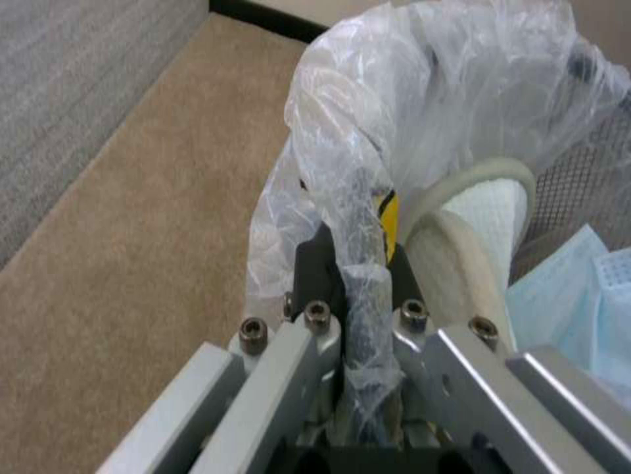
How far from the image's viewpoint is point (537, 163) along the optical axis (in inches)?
6.58

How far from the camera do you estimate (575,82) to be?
5.68 inches

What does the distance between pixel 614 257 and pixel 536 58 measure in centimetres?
10.3

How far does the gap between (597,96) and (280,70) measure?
773 millimetres

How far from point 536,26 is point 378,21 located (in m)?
0.07

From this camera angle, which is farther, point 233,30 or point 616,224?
point 233,30

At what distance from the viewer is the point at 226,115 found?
0.69 metres

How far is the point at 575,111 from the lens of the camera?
152mm

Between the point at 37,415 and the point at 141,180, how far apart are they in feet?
0.97

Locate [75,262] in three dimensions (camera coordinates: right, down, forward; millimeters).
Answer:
(-330, 24, 441)

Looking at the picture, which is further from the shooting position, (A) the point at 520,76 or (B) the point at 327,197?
(A) the point at 520,76

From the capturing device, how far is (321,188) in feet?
0.37

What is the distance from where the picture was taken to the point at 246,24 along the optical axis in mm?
934

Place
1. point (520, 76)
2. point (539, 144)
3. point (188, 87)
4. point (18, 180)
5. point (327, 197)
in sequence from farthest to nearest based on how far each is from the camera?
1. point (188, 87)
2. point (18, 180)
3. point (539, 144)
4. point (520, 76)
5. point (327, 197)

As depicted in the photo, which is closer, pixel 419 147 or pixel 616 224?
pixel 419 147

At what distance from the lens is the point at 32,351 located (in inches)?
14.67

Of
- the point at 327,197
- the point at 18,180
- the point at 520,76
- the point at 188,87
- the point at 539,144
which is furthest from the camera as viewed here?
the point at 188,87

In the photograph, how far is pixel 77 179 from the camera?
1.698ft

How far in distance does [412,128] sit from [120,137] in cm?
61.5

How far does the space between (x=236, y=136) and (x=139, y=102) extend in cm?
20.6

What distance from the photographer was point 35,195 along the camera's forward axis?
1.610 ft

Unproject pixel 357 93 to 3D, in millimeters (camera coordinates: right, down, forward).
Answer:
(15, -38, 112)

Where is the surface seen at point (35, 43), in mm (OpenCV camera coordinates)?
(-610, -321, 696)
